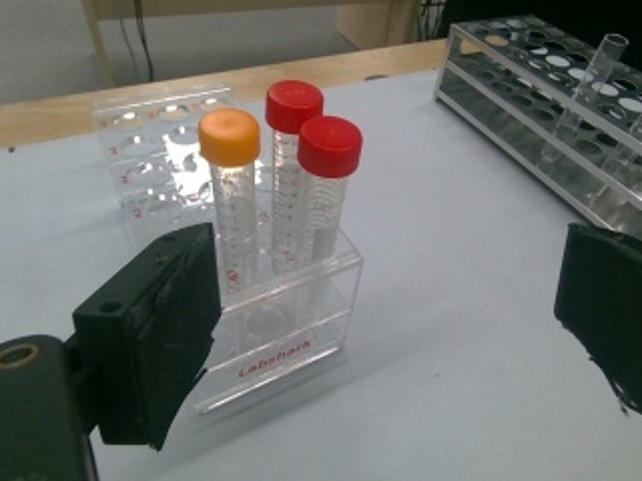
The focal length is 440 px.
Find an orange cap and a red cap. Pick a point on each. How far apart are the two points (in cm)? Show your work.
Orange cap: pixel (229, 127), depth ~ 14.6 cm
Red cap: pixel (330, 135), depth ~ 14.0 cm
Difference across the image ~ 3.4 cm
Depth difference = 14.6 - 14.0 = 0.6 cm
Straight-line distance = sqrt(difference across the image**2 + depth difference**2) = sqrt(3.4**2 + 0.6**2) = 3.5 cm
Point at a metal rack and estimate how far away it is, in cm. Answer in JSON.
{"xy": [512, 71], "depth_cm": 34.1}
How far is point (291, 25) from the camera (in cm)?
225.0
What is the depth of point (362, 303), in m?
0.25
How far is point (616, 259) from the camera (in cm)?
8.3
